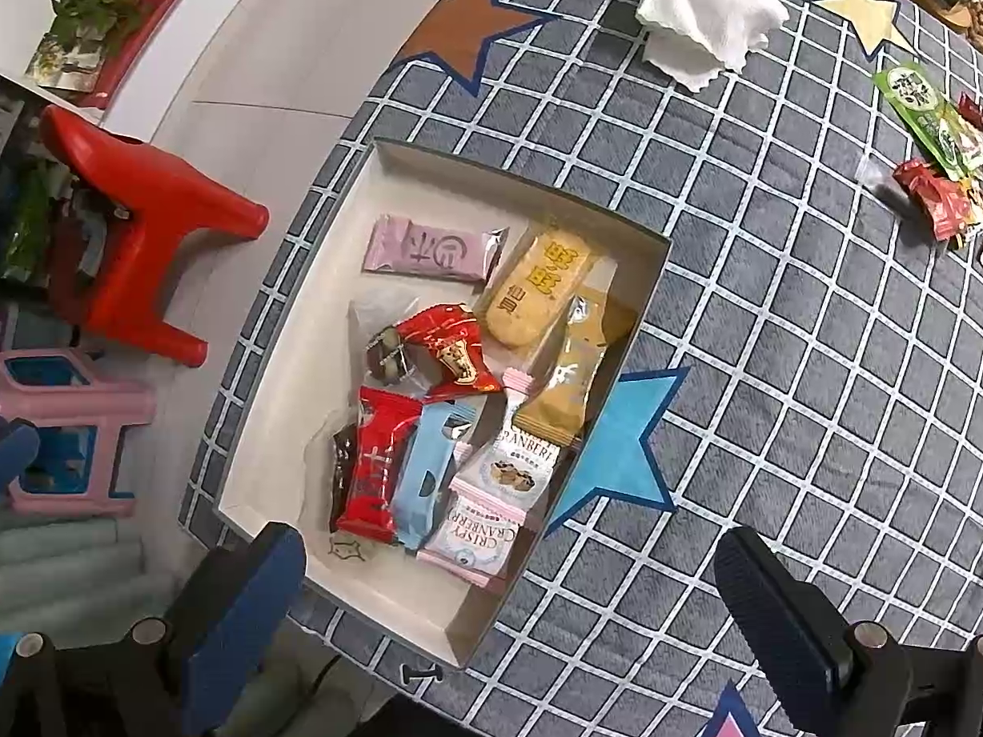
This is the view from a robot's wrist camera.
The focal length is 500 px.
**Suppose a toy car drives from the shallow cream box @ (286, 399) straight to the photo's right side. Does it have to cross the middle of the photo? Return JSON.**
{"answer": "yes"}

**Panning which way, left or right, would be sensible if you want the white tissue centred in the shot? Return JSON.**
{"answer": "right"}

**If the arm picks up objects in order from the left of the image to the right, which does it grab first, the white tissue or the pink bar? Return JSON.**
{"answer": "the pink bar"}

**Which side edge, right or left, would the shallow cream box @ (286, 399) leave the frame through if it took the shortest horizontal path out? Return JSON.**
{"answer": "left"}

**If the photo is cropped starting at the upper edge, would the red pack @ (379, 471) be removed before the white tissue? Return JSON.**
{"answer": "no"}

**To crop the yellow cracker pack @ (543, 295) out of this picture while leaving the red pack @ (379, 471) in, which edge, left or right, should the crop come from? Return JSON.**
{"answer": "right"}

